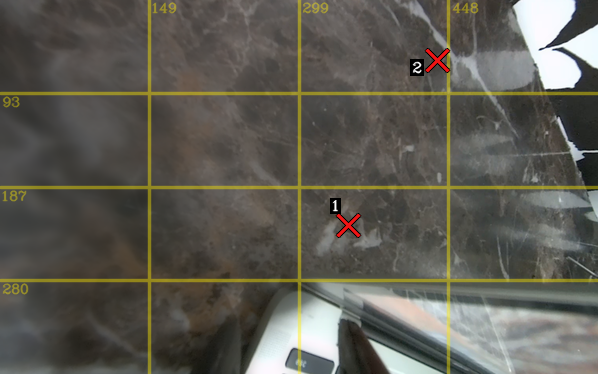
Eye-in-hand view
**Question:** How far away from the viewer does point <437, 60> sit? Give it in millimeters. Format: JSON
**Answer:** {"result_mm": 174}

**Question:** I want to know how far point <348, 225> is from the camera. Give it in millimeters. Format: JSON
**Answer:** {"result_mm": 131}

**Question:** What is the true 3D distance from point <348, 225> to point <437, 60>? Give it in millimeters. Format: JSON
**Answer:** {"result_mm": 122}

